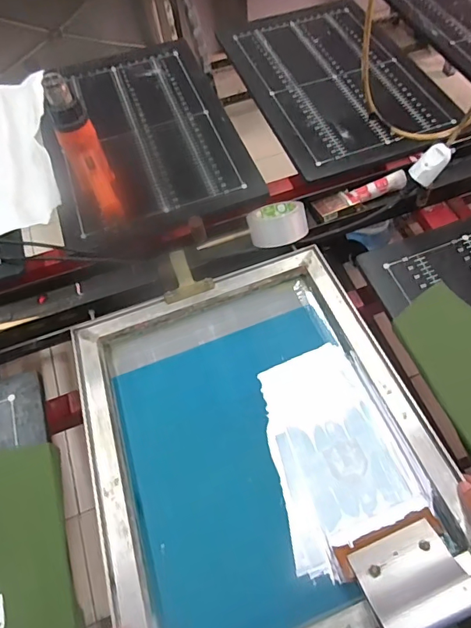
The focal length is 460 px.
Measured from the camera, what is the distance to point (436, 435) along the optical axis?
55.6 centimetres

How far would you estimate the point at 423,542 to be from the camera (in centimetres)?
48.7

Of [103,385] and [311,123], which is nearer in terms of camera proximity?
[103,385]

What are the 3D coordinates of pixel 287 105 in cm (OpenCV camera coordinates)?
(11.9, -45.8, 98.4)

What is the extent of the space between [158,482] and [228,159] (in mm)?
623

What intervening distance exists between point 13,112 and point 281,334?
822 millimetres

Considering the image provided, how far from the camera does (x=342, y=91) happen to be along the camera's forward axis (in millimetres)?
990

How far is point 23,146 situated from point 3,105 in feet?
0.465

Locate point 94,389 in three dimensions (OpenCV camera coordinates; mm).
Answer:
(-197, 107, 672)

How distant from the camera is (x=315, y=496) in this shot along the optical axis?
22.03 inches

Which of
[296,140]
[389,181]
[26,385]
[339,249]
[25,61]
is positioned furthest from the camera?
[25,61]

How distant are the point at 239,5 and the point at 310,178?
1.797 m

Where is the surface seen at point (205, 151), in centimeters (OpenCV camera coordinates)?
(-5.8, -33.6, 94.0)

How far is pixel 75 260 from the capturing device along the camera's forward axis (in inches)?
32.95

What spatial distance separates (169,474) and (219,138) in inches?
26.53

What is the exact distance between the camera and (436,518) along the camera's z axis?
1.676ft

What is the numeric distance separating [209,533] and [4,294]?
52.6 centimetres

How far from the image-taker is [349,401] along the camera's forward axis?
0.619 m

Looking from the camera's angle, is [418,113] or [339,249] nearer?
[418,113]

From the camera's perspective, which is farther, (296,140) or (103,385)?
(296,140)

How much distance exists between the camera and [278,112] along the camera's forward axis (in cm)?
97.5

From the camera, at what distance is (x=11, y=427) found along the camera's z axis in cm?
69.4

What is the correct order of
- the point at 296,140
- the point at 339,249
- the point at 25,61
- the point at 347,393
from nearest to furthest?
the point at 347,393
the point at 296,140
the point at 339,249
the point at 25,61
